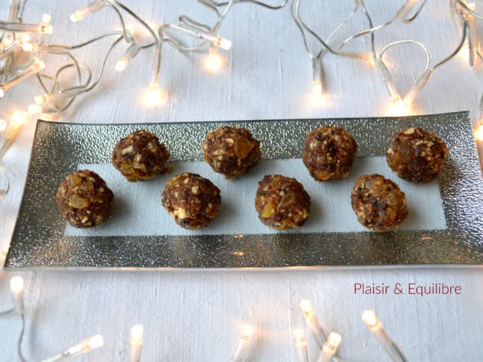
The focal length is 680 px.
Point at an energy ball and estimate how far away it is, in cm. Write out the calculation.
Location: (417, 155)
Opposite edges: (387, 150), (445, 159)
Span in pixels = sqrt((445 - 387)**2 + (159 - 150)**2) = 59 px
Actual span ~ 3.1 cm
Distance from the camera = focal length * actual span / span in pixels = 680 * 3.1 / 59 = 35.7 cm
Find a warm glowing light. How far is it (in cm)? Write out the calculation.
Location: (217, 41)
Opposite edges: (198, 34), (230, 46)
Span in pixels = sqrt((230 - 198)**2 + (46 - 34)**2) = 34 px
Actual span ~ 2.1 cm
Distance from the camera = focal length * actual span / span in pixels = 680 * 2.1 / 34 = 42.0 cm
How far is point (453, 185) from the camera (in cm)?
37.6
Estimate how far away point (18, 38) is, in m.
0.413
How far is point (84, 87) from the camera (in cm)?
42.2
